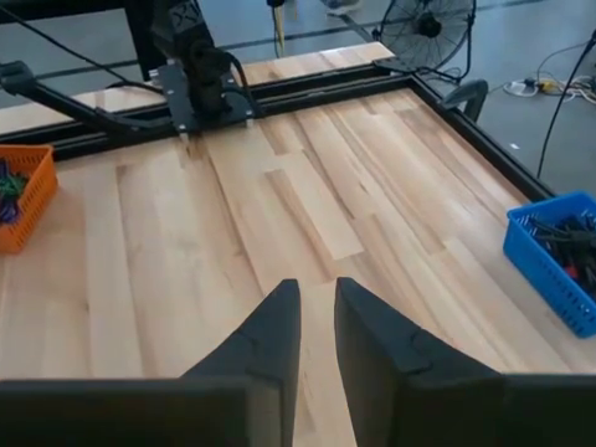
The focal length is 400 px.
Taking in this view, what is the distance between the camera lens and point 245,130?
2.117ft

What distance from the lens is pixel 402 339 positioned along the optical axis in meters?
0.071

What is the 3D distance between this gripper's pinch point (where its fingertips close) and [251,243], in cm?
38.7

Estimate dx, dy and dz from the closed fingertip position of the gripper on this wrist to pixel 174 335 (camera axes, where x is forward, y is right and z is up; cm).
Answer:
(29.9, -13.3, -9.7)

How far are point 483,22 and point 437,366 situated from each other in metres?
3.575

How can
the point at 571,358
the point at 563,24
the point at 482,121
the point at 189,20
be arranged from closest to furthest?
the point at 571,358
the point at 189,20
the point at 482,121
the point at 563,24

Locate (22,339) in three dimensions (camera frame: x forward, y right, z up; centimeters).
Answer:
(40.0, -28.4, -12.0)

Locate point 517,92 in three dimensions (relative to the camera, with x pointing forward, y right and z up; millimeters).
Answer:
(2368, 1267, 758)

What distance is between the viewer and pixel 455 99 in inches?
26.24

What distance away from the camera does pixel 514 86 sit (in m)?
2.399

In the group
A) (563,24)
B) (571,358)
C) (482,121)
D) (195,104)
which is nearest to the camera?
(571,358)

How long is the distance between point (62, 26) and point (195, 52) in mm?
3020

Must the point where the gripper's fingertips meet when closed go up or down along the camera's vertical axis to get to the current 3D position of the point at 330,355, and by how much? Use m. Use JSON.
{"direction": "down", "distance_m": 0.112}

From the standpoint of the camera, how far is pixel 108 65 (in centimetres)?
245.8

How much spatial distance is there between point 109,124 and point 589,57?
3138mm

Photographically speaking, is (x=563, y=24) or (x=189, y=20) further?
(x=563, y=24)

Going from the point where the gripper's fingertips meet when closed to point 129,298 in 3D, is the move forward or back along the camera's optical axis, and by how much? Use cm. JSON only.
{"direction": "forward", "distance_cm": 32.6}

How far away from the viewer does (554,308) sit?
439mm

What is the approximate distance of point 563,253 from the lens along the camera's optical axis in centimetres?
45.6

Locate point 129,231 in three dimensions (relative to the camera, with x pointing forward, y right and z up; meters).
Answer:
(0.500, -0.213, -0.010)

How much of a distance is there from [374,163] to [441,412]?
567 millimetres

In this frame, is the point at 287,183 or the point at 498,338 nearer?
the point at 498,338

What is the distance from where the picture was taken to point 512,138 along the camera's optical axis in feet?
6.834

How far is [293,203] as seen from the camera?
21.30 inches

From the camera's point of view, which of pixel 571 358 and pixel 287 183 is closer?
pixel 571 358

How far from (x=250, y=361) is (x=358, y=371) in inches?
1.25

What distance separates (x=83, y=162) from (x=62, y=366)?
0.323 m
